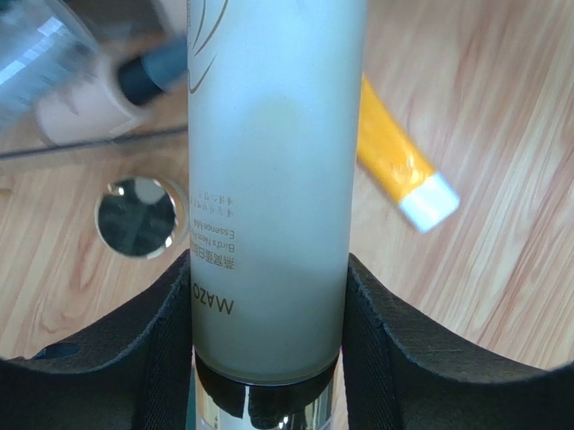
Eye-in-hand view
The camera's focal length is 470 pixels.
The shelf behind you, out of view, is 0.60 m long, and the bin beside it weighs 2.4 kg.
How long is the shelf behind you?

0.60 m

Distance from the gold-lidded jar at [139, 217] to the point at [88, 105] in inches? Roughly is fine.

4 inches

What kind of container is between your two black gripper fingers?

bottle

How far away from the viewer does the point at [88, 105] sit in inches? Roughly is fine.

8 inches

So how far is the point at [271, 159] from pixel [124, 342] in inches? Roughly is fine.

2 inches

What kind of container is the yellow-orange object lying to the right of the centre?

tube

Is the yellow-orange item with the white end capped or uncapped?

capped

Along the viewing direction, how far away is the gold-lidded jar at [139, 217] in inches? Roughly is fine.

12 inches

